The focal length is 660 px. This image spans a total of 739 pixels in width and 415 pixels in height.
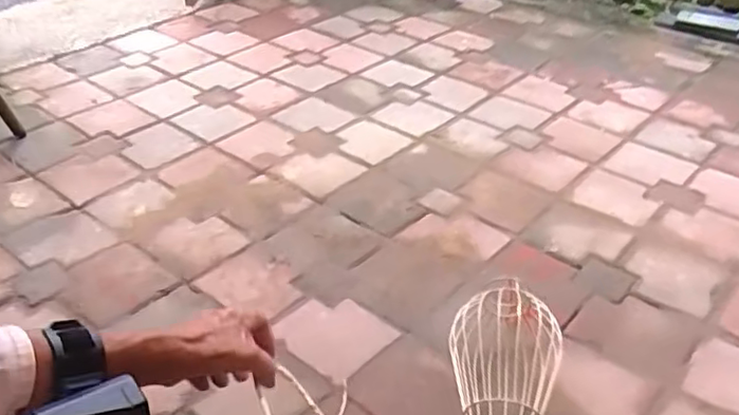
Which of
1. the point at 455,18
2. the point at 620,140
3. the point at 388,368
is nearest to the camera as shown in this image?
the point at 388,368

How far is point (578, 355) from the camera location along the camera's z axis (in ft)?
4.122

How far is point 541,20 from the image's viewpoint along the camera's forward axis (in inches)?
109.04

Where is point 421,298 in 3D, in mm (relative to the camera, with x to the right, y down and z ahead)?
(103, 186, 1347)

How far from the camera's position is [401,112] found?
202.7 centimetres

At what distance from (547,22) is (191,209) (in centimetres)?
181.5

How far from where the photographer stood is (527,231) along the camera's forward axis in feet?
5.156

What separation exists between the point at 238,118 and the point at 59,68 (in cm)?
75.1

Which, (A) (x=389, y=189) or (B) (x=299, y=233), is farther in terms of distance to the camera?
(A) (x=389, y=189)

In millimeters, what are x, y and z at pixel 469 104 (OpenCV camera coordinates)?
(304, -317, 2121)

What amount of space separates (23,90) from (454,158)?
1369 millimetres

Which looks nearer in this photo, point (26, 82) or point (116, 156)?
point (116, 156)

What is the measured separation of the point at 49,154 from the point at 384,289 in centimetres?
102.1

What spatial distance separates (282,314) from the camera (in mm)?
1271

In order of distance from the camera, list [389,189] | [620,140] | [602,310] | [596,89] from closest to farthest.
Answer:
[602,310]
[389,189]
[620,140]
[596,89]

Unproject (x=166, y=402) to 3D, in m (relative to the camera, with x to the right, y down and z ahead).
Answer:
(-0.336, 0.323, 1.041)

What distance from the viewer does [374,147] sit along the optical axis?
1838 millimetres

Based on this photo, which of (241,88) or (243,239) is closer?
(243,239)

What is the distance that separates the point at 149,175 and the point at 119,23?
1.146 m

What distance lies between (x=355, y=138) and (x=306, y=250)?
54.2 cm

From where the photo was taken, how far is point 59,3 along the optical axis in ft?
8.317

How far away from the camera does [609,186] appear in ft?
5.682

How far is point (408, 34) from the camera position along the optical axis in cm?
260.3
